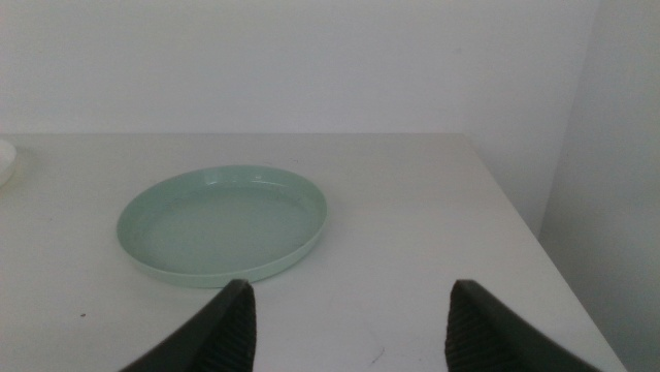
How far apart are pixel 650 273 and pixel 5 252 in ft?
2.026

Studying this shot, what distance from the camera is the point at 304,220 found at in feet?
1.477

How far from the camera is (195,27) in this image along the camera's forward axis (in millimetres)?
578

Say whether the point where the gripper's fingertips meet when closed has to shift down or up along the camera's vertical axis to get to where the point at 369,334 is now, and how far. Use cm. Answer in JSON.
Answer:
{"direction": "down", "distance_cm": 7.3}

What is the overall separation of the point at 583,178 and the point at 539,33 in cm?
19.5

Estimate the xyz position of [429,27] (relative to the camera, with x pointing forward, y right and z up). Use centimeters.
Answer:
(58.1, 12.3, 19.5)

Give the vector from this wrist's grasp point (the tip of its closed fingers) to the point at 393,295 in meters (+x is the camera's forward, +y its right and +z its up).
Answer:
(0.244, 0.042, -0.054)

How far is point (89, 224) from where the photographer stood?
0.443 meters

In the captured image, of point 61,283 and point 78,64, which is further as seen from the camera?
point 78,64

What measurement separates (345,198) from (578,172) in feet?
1.123

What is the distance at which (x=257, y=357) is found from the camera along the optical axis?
31.0cm

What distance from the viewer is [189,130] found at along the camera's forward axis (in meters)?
0.644

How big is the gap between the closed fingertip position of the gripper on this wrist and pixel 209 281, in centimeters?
26.0

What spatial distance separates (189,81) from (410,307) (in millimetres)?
424

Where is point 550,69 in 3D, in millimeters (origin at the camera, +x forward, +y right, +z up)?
(607, 285, 149)

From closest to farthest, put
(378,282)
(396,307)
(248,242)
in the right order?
(396,307) < (378,282) < (248,242)

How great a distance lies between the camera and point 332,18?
0.574 metres

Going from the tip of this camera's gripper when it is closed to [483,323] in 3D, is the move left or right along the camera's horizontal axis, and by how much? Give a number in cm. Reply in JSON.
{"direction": "right", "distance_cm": 2.4}

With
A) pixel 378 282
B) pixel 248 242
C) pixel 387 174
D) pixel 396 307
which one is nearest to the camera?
pixel 396 307

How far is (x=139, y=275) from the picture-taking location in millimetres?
381

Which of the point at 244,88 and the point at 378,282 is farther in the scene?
the point at 244,88

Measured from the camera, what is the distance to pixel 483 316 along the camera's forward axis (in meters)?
0.095

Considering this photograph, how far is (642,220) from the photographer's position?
1.630 ft

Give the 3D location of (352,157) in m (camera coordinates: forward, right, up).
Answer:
(0.583, 0.027, 0.034)

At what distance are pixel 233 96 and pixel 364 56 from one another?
0.181 metres

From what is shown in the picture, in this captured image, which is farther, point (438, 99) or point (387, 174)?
point (438, 99)

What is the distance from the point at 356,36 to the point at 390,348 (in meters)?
0.400
